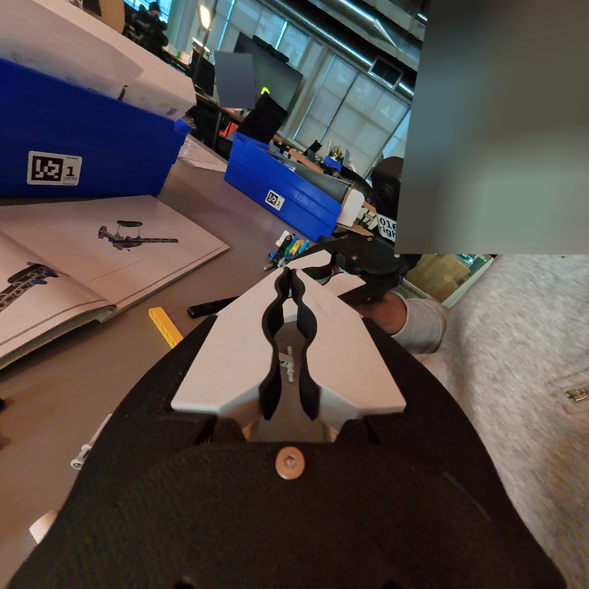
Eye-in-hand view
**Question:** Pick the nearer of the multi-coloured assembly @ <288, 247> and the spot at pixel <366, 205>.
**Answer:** multi-coloured assembly @ <288, 247>

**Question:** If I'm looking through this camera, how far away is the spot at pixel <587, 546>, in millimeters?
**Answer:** 120

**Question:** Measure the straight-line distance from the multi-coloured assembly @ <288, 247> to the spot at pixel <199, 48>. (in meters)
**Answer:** 6.527

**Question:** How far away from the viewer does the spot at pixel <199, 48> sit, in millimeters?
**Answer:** 4660

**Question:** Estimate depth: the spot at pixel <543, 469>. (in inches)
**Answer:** 5.7

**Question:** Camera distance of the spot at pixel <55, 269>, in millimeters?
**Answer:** 172

